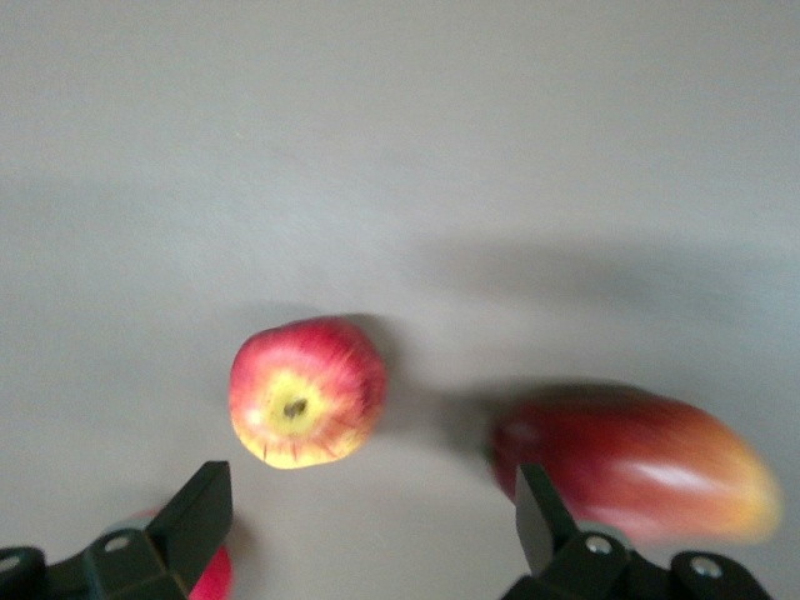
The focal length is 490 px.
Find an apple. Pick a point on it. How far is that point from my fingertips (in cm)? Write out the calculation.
Where the fingertips would meet: pixel (373, 488), depth ≈ 16.4 cm
Apple: pixel (306, 394), depth ≈ 20.6 cm
Ahead = object depth − fingertip depth = 20.6 − 16.4 = 4.2 cm
Right of the fingertips ≈ -3.1 cm
Down from the fingertips ≈ -2.4 cm
Straight-line distance = √(ahead² + right² + down²) = √(4.2² + (-3.1)² + (-2.4)²) = 5.7 cm
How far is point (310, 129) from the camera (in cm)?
25.6
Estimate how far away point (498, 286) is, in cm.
25.1
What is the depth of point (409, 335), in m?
0.260
